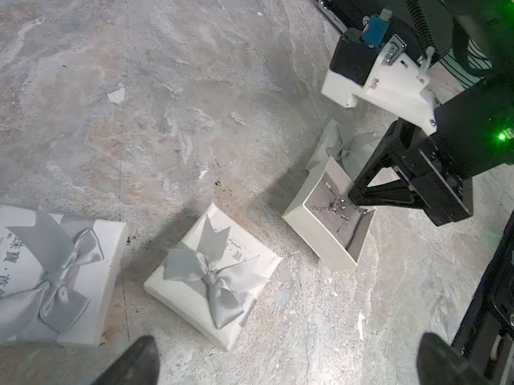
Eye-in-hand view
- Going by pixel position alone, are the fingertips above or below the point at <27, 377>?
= above
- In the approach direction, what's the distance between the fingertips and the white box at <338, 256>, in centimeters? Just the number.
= 15.3
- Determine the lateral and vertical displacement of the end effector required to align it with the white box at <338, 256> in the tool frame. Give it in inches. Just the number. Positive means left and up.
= -1.9, -4.0
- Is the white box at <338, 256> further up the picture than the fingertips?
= yes
